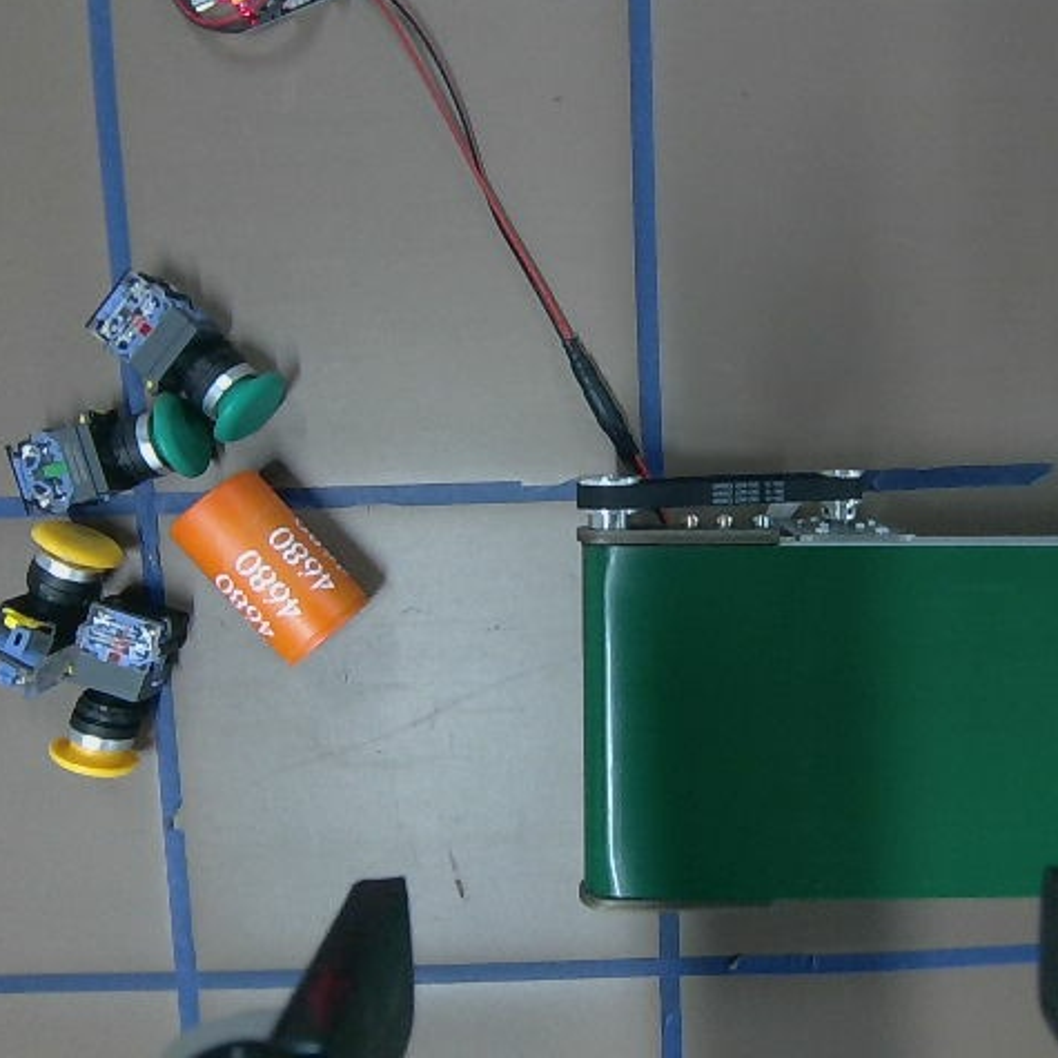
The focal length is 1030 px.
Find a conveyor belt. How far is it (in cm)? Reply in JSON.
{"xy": [963, 711], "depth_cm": 42.5}
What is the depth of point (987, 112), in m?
0.47
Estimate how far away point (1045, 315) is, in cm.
48.1
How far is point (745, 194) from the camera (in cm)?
47.6
